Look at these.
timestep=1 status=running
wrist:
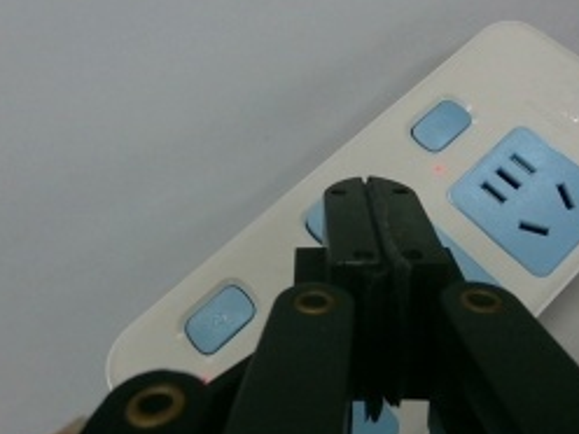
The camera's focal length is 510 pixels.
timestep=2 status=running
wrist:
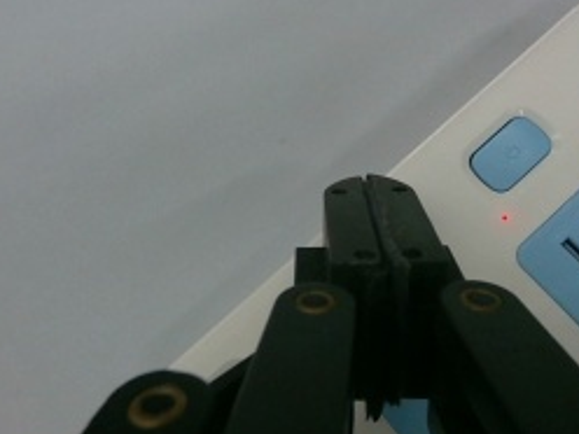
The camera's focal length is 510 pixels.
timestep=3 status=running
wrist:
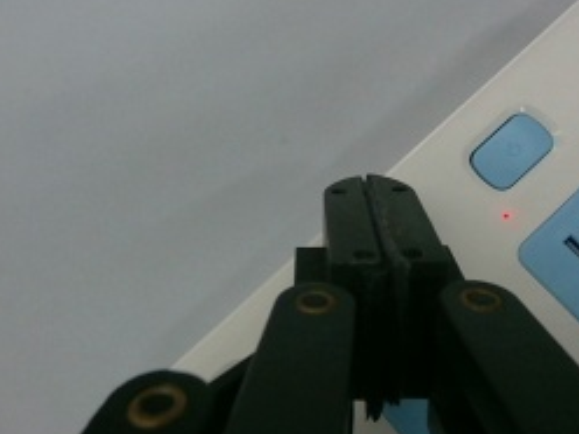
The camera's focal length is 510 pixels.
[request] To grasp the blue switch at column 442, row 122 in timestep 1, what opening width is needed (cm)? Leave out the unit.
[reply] 1.1
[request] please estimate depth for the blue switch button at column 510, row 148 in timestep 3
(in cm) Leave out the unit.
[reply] 11.5
